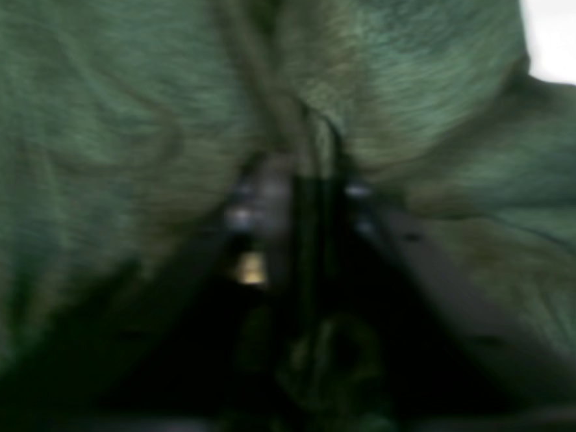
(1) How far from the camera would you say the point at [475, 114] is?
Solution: 97 mm
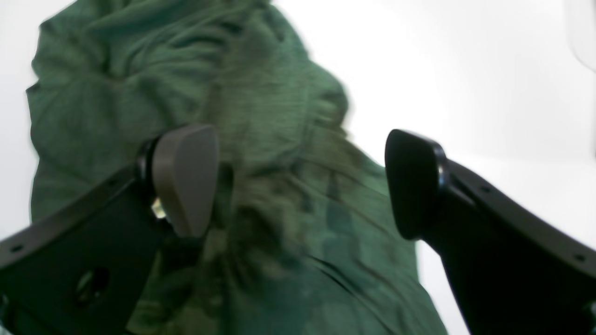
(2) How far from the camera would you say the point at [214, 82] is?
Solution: 186 mm
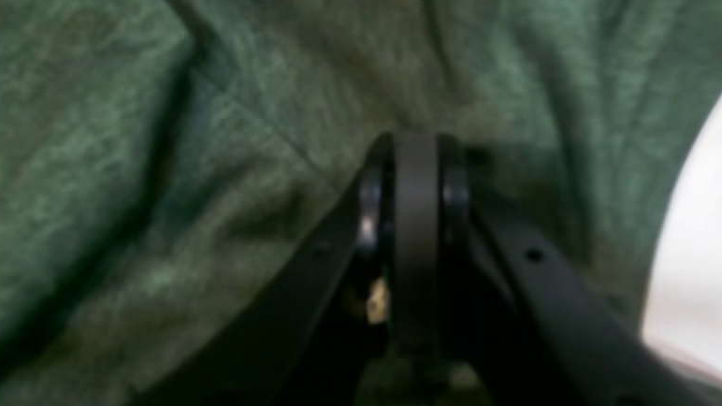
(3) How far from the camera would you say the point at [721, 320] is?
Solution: 134 mm
